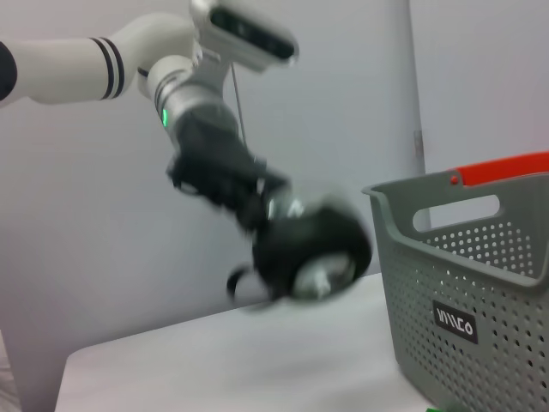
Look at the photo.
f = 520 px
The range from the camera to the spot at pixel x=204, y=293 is 84.4cm.
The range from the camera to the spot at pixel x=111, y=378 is 66.2cm.
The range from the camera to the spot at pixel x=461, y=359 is 42.2cm.
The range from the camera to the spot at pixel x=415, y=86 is 87.1cm.
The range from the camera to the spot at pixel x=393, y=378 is 54.9cm.
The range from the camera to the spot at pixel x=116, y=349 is 75.3cm.
